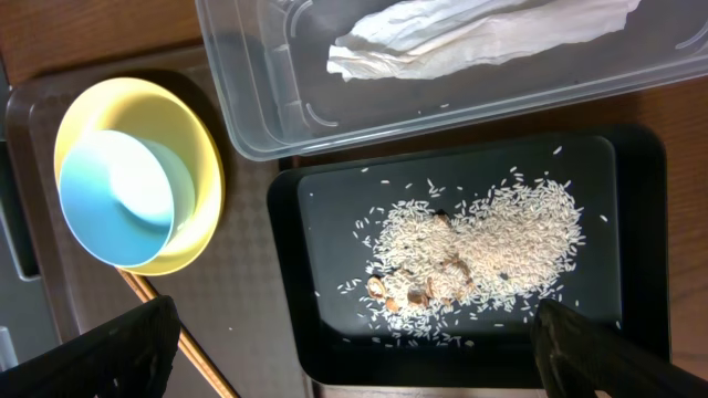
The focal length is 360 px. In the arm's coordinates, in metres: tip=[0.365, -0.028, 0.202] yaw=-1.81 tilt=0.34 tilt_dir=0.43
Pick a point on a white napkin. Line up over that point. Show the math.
White napkin: at (424, 39)
Going straight down, the gripper lands at: (406, 199)
Error right in the image ≈ 0.011 m
Error up in the image ≈ 0.119 m
Image right, in the arm's axes = (cos(yaw), sin(yaw)) = (cos(-1.81), sin(-1.81)) = (-0.237, -0.972)
Image up, in the arm's axes = (-sin(yaw), cos(yaw)) = (0.972, -0.237)
Move = error right * image right + error up * image up = 0.011 * (-0.237, -0.972) + 0.119 * (0.972, -0.237) = (0.113, -0.039) m
Goal = tip + move = (0.365, -0.028) + (0.113, -0.039) = (0.478, -0.067) m
Distance to move = sqrt(0.113^2 + (-0.039)^2) = 0.120 m
Lined up already (within 0.02 m)? 0.120 >= 0.02, so no
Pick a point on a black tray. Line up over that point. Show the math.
Black tray: at (323, 197)
Going straight down, the gripper lands at: (406, 199)
Error right in the image ≈ -0.072 m
Error up in the image ≈ -0.001 m
Image right, in the arm's axes = (cos(yaw), sin(yaw)) = (cos(-1.81), sin(-1.81)) = (-0.237, -0.972)
Image up, in the arm's axes = (-sin(yaw), cos(yaw)) = (0.972, -0.237)
Move = error right * image right + error up * image up = -0.072 * (-0.237, -0.972) + (-0.001) * (0.972, -0.237) = (0.016, 0.070) m
Goal = tip + move = (0.365, -0.028) + (0.016, 0.070) = (0.381, 0.042) m
Distance to move = sqrt(0.016^2 + 0.070^2) = 0.072 m
Lined up already (within 0.02 m)? 0.072 >= 0.02, so no
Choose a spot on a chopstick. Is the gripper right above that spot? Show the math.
Chopstick: at (141, 286)
Going straight down, the gripper lands at: (406, 199)
Error right in the image ≈ -0.275 m
Error up in the image ≈ -0.105 m
Image right, in the arm's axes = (cos(yaw), sin(yaw)) = (cos(-1.81), sin(-1.81)) = (-0.237, -0.972)
Image up, in the arm's axes = (-sin(yaw), cos(yaw)) = (0.972, -0.237)
Move = error right * image right + error up * image up = -0.275 * (-0.237, -0.972) + (-0.105) * (0.972, -0.237) = (-0.037, 0.292) m
Goal = tip + move = (0.365, -0.028) + (-0.037, 0.292) = (0.328, 0.264) m
Distance to move = sqrt((-0.037)^2 + 0.292^2) = 0.294 m
Lined up (within 0.02 m)? 0.294 >= 0.02, so no
